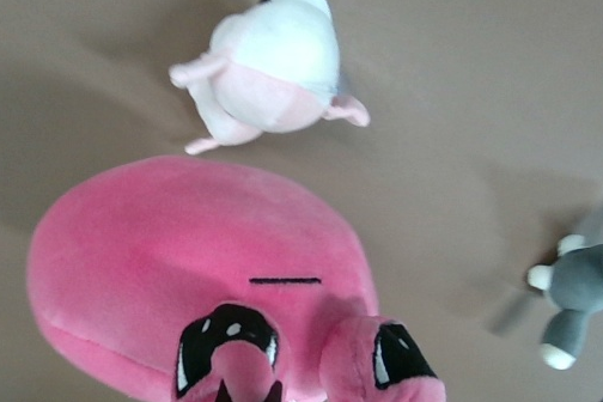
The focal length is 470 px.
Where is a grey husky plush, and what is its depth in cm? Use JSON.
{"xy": [592, 279], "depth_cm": 66.9}
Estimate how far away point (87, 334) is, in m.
0.201
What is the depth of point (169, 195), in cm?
21.6
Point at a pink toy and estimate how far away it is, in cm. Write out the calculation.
Pixel: (266, 77)
Edge pixels: (250, 8), (276, 131)
Apparent span = sqrt((276 - 250)**2 + (131 - 8)**2) = 126 px
Real span ~ 9.1 cm
Depth = focal length * real span / apparent span = 470 * 9.1 / 126 = 33.9 cm
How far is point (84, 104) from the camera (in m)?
0.454
